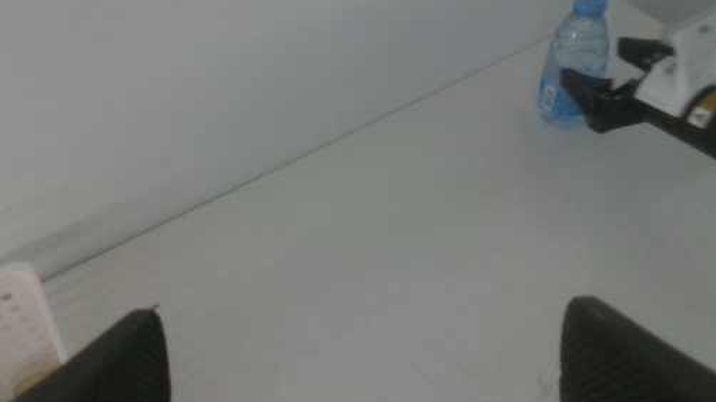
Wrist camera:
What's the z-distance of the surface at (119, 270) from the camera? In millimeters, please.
684 mm.

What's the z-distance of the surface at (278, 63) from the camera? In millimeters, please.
652 mm.

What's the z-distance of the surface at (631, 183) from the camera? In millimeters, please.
698 mm.

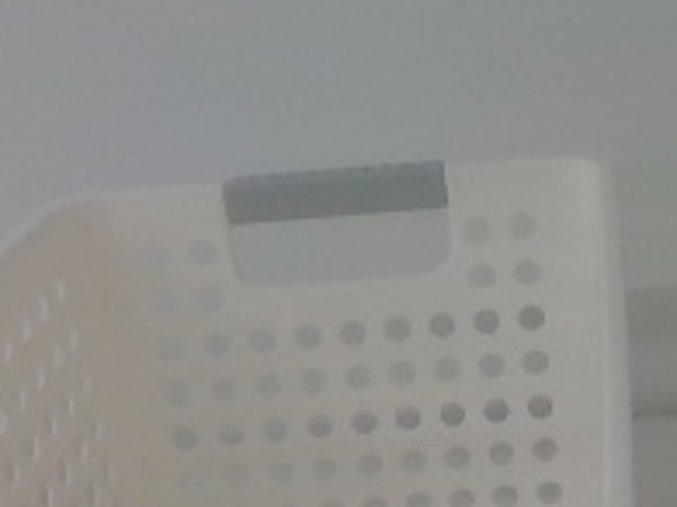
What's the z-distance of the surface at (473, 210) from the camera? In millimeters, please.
513 mm.

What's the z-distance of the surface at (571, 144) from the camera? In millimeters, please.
608 mm.

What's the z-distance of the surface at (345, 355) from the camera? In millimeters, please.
534 mm.

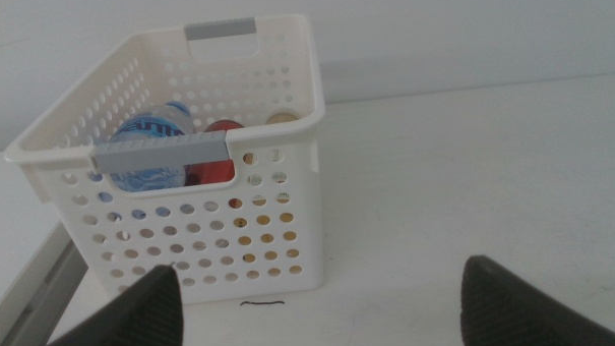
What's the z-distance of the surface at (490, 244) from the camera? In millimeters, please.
353 mm.

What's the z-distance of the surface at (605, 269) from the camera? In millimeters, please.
320 mm.

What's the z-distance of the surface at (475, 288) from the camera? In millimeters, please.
109 mm.

